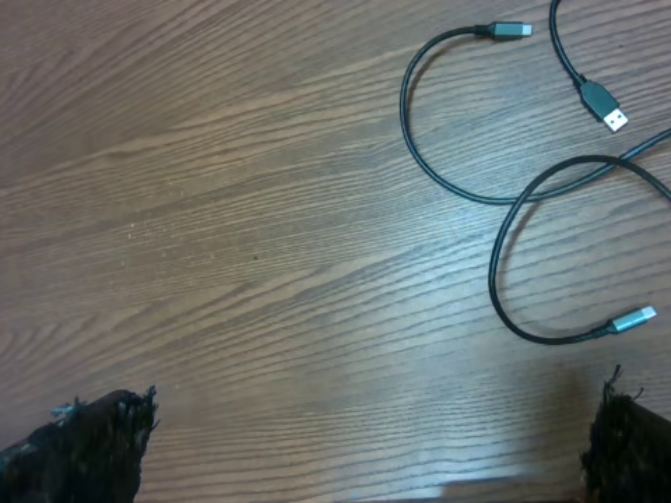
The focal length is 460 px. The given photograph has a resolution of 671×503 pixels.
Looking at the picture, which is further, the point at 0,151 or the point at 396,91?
the point at 0,151

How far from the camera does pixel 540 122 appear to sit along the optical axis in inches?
12.84

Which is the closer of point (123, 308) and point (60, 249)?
point (123, 308)

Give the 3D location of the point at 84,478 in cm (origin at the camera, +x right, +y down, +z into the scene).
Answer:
(-4.2, 3.8, 8.0)

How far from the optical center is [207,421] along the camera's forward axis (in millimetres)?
423

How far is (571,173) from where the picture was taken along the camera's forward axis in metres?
0.317

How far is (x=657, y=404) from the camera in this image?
29.1cm

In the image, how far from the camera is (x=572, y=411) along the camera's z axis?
1.020ft

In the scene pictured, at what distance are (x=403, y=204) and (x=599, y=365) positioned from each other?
0.612ft

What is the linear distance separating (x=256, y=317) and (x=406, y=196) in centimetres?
16.9

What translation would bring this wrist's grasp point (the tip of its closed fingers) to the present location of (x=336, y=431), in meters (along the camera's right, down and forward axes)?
(-0.007, 0.114, 0.282)

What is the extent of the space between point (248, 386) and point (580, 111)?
352mm

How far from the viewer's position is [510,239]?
331 millimetres

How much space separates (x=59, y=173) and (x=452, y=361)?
0.445 meters

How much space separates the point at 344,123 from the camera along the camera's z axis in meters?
0.385

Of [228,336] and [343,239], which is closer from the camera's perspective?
[343,239]

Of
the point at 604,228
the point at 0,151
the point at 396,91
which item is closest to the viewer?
the point at 604,228

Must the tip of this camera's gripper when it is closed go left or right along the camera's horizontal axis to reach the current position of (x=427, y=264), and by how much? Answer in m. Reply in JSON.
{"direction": "right", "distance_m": 0.065}

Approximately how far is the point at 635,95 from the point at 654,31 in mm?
47

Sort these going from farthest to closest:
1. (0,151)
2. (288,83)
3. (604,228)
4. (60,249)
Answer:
(0,151), (60,249), (288,83), (604,228)

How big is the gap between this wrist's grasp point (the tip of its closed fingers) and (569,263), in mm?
275

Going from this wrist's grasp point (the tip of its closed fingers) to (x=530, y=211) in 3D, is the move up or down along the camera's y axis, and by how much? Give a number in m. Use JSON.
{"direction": "up", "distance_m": 0.064}

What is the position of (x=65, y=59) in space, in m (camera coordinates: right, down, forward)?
(-0.288, -0.206, 0.507)

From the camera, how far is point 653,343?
293 millimetres

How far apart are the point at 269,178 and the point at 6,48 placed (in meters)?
0.377

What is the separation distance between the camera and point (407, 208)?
36.1cm

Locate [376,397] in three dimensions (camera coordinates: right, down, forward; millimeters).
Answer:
(34, 118, 365)
